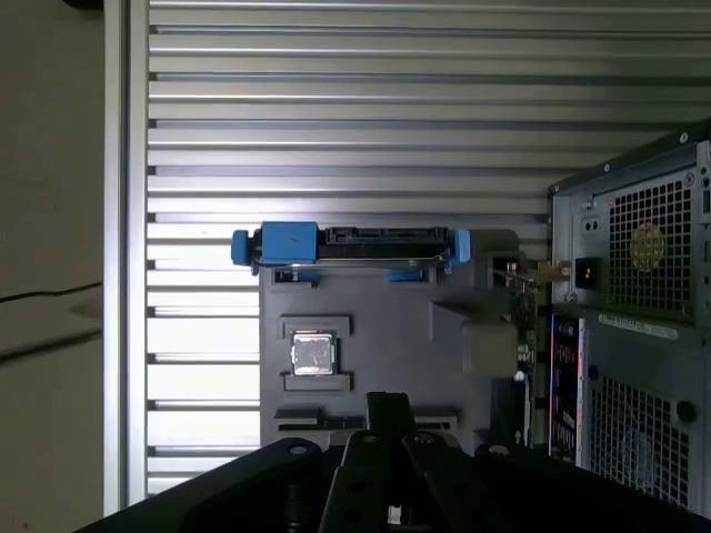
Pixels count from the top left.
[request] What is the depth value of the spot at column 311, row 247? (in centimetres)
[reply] Maybe 21.1 cm.
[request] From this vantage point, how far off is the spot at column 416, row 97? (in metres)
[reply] Approximately 0.373 m.
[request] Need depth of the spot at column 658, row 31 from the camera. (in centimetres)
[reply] Around 37.4 cm.
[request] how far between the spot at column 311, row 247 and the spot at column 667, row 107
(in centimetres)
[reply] About 35.7 cm apart.
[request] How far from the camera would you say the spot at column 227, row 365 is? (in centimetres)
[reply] It's roughly 36.8 cm from the lens.
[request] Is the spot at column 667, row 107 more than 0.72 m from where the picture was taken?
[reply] No.
